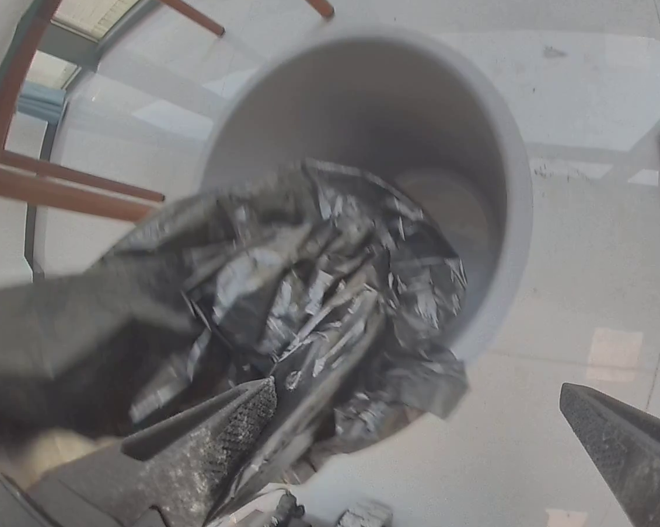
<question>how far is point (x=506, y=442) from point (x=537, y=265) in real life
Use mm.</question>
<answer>Estimated: 225 mm.</answer>
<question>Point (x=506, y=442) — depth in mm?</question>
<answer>About 299 mm.</answer>
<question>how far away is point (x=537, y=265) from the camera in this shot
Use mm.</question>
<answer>Point (x=537, y=265) sits about 283 mm away.</answer>
